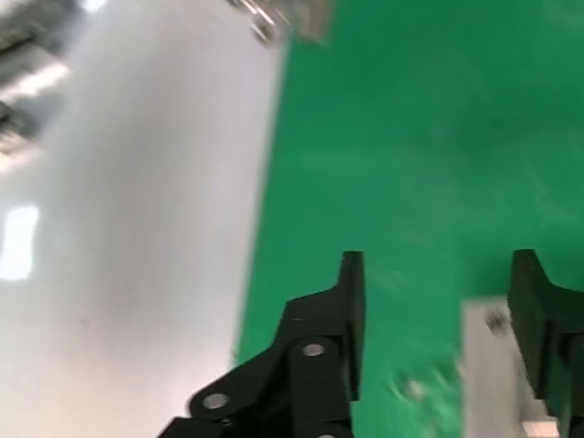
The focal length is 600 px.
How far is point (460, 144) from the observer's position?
0.921 feet

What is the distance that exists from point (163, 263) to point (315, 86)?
0.627 feet

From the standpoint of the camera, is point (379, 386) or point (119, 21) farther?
point (119, 21)

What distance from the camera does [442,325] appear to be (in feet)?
0.828

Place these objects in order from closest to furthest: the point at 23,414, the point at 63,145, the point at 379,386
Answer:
the point at 379,386
the point at 23,414
the point at 63,145

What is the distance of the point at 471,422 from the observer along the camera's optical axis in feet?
0.750

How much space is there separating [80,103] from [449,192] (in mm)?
409

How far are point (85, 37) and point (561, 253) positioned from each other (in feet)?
1.731

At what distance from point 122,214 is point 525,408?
360 millimetres

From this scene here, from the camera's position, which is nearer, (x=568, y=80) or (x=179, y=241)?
(x=568, y=80)

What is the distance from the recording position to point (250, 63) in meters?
0.507

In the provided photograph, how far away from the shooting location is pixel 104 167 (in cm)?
52.6

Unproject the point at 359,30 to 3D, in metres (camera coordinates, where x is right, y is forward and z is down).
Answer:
(0.038, 0.335, -0.104)

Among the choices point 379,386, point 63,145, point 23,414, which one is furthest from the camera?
point 63,145

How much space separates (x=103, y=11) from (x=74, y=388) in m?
0.373

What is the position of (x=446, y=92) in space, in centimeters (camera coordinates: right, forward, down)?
(7.8, 29.5, -6.4)

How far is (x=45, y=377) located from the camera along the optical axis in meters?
0.458

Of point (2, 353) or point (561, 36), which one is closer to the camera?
point (561, 36)

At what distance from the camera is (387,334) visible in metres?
0.262

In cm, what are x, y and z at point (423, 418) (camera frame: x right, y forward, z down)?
(5.5, 24.2, 8.4)

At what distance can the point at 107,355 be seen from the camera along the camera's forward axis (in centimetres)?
44.1

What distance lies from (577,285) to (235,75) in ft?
1.150

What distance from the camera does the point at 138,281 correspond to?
458 millimetres
